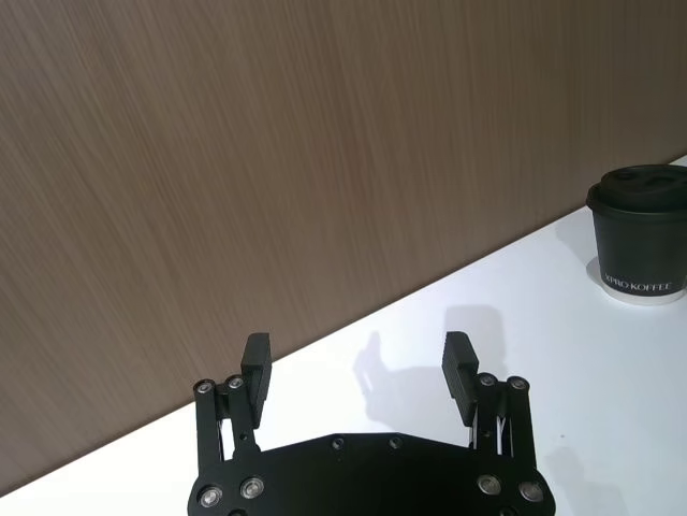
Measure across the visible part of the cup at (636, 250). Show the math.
Actual size ≈ 12.0 cm
Edge pixels: (636, 167), (636, 303)
Size in pixels = 303 - 167 = 136 px
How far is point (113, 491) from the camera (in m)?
0.332
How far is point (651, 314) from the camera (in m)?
0.364
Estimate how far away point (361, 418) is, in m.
0.338
